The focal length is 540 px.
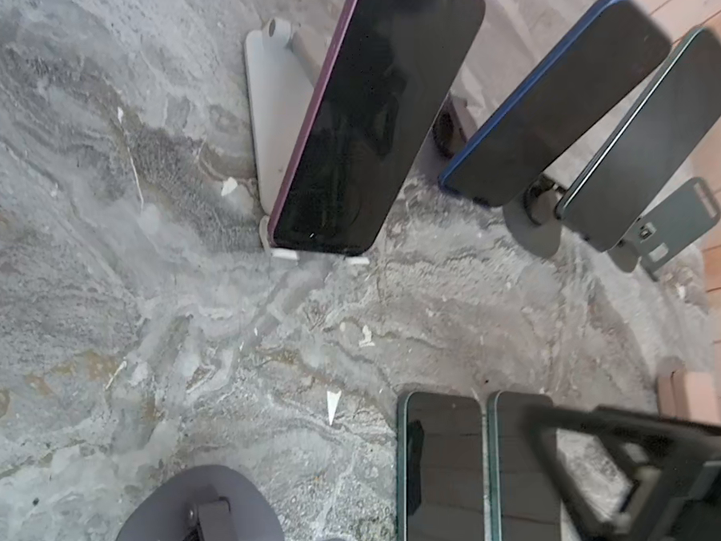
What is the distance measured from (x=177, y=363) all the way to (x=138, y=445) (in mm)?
42

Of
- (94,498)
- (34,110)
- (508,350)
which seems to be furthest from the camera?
(508,350)

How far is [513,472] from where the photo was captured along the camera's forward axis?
1.251 ft

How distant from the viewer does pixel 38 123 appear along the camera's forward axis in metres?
0.271

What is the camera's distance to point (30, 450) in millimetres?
228

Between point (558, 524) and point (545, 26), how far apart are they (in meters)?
0.451

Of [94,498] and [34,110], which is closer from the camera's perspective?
[94,498]

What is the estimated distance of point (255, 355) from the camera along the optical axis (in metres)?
0.300

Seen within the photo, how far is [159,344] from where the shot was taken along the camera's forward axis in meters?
0.272

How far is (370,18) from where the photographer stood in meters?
0.254

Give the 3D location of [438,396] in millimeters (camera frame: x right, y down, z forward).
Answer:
(53, 82, 358)

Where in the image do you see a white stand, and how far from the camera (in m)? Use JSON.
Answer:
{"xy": [265, 107], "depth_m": 0.342}

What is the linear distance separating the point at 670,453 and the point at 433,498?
0.175 meters

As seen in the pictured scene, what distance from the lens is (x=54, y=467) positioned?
0.231m

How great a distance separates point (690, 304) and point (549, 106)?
0.412 meters

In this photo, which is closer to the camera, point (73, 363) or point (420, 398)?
point (73, 363)

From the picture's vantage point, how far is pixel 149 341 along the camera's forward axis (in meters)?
0.269

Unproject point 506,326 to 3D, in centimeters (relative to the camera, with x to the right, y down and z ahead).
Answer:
(11.8, 4.5, 43.0)
